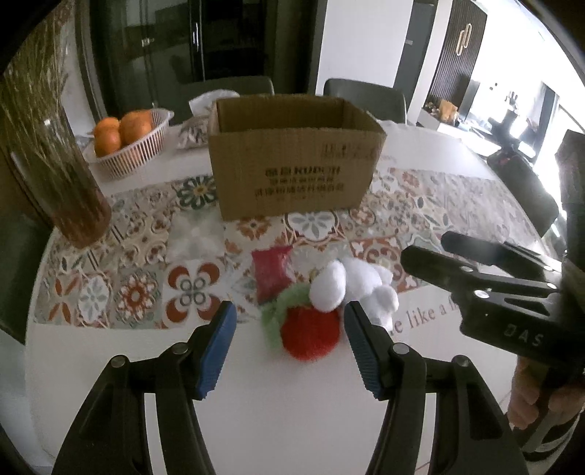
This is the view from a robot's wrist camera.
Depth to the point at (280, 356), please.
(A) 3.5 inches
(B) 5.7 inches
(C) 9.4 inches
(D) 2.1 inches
C

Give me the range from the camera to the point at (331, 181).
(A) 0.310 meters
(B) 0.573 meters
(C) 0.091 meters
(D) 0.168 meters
A

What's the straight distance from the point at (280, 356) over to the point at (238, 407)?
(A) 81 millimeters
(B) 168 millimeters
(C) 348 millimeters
A

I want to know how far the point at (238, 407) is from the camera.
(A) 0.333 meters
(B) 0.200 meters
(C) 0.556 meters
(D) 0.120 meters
B

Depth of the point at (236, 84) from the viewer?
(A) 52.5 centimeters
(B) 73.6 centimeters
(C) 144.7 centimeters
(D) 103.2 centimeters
A

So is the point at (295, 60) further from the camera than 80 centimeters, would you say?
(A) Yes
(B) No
A

